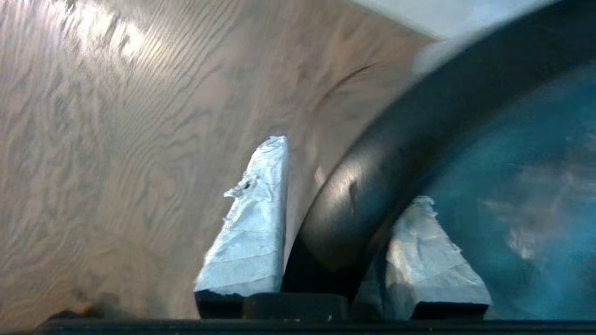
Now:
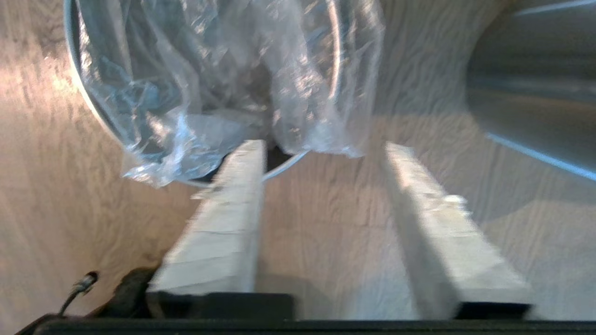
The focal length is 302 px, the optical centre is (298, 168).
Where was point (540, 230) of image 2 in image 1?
out of view
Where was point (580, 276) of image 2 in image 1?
out of view
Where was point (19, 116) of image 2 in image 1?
out of view
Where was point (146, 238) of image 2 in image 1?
[89, 273]
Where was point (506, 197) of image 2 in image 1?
out of view
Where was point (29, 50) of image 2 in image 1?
out of view
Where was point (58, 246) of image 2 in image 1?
out of view
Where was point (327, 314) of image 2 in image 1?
out of view
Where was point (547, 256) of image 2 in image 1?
out of view
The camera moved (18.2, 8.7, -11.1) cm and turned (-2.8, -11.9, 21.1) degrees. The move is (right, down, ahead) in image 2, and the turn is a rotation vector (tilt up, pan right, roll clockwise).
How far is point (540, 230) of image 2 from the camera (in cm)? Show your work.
Same point in image 1: out of view, so can't triangulate
Estimated depth ~ 50.9 cm
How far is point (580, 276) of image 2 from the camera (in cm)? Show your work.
Same point in image 1: out of view, so can't triangulate
Estimated depth ~ 52.0 cm
